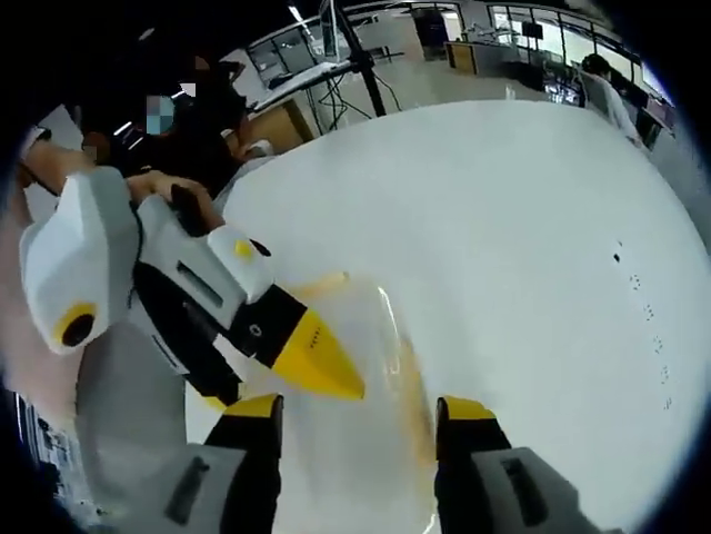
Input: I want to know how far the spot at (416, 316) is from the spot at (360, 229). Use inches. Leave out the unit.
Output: 5.0
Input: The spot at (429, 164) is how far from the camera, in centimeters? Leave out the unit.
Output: 30.5
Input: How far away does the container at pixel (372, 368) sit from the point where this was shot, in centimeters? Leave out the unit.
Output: 19.3
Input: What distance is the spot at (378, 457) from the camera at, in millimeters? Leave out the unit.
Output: 152
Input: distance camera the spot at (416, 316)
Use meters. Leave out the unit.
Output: 0.205
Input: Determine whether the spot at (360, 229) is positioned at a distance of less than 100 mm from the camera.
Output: No.
